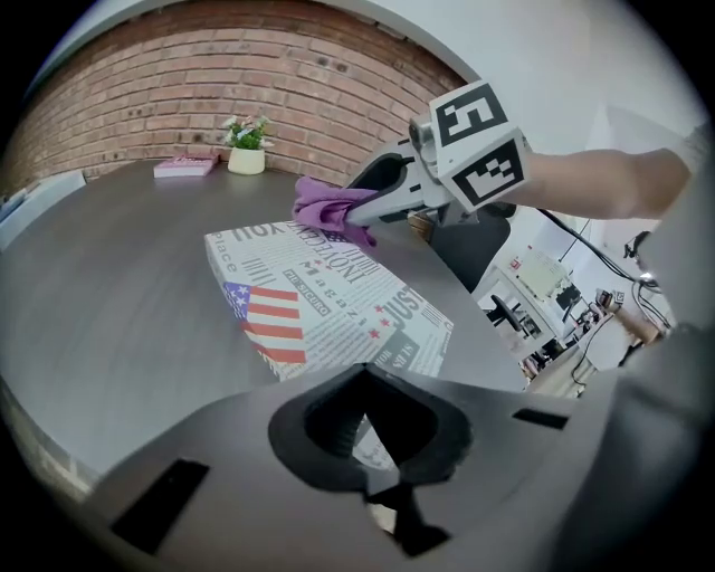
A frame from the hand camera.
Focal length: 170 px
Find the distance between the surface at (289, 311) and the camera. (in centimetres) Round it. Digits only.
12

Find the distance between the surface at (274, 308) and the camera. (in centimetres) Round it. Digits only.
12

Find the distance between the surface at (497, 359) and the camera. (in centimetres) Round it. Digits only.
24

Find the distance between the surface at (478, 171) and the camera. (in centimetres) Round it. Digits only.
9

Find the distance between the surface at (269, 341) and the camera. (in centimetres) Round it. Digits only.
10

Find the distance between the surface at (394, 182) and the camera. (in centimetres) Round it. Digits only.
20

